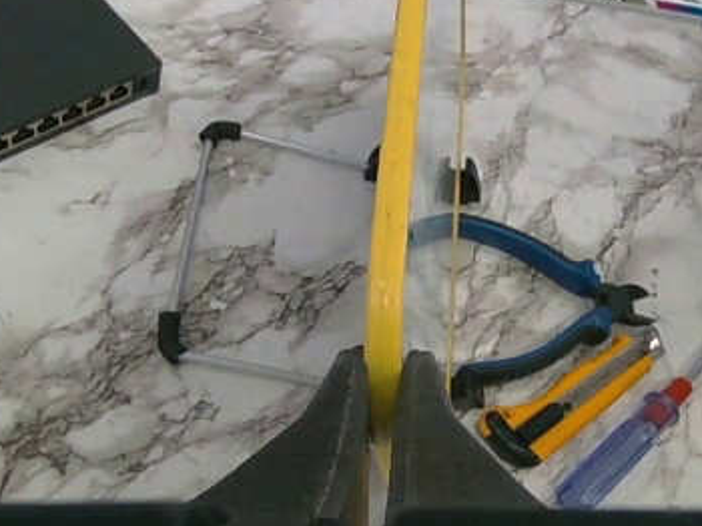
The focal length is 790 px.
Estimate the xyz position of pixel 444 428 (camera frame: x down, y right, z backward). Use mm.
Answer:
(22, 13, -104)

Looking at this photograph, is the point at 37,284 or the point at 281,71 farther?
the point at 281,71

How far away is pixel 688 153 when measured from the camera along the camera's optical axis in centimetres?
59.8

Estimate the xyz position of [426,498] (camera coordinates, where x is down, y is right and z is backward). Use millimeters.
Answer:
(24, 8, -81)

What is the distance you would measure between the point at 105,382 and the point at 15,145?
138mm

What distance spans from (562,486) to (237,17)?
35.8 centimetres

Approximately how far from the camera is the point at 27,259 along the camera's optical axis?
1.326 ft

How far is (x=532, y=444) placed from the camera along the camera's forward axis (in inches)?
16.31

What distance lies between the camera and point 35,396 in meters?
0.373

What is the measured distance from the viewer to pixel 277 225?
1.490 feet

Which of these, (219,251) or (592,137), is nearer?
(219,251)

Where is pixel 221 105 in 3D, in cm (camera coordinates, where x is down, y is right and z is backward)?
(-9.5, -7.7, -48.7)

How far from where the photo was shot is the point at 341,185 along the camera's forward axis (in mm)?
482

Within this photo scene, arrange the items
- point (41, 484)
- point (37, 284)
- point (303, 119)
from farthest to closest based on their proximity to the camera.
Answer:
point (303, 119) → point (37, 284) → point (41, 484)

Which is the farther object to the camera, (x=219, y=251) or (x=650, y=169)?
(x=650, y=169)

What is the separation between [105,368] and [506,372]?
0.690ft

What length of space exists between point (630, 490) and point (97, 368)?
295 mm

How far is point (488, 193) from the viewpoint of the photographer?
1.685 feet

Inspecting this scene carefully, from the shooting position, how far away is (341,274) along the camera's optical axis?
0.450m

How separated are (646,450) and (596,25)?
1.220ft

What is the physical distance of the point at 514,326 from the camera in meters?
0.468

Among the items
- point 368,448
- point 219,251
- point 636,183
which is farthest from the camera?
point 636,183

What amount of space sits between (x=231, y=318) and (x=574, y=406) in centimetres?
19.6
